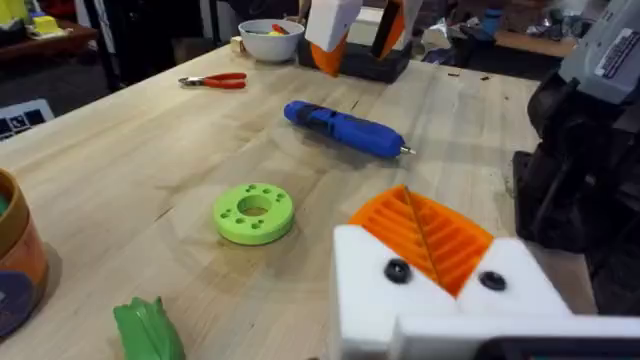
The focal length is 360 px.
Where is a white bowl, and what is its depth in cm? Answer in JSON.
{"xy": [271, 39], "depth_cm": 79.7}
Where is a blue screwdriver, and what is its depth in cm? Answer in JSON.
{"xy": [345, 131], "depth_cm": 54.0}
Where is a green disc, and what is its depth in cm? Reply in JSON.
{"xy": [252, 212], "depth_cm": 42.4}
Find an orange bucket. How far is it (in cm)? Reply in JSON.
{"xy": [15, 261], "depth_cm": 27.8}
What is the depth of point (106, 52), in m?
2.51
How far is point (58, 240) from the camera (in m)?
0.38
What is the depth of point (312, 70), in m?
0.84
